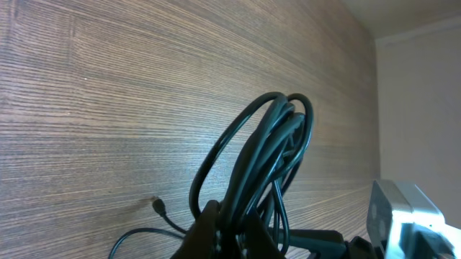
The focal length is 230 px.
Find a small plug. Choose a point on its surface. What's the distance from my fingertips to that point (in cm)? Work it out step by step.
Where the fingertips would meet: pixel (228, 212), depth ≈ 9.5 cm
Small plug: pixel (157, 203), depth ≈ 23.8 cm
Ahead = object depth - fingertip depth = 23.8 - 9.5 = 14.3 cm
Right of the fingertips ≈ -7.4 cm
Down from the fingertips ≈ 4.2 cm
Straight-line distance = sqrt(ahead^2 + right^2 + down^2) = sqrt(14.3^2 + (-7.4)^2 + 4.2^2) = 16.6 cm
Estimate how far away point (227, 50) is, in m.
0.32
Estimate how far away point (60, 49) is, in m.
0.19
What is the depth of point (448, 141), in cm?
68.8
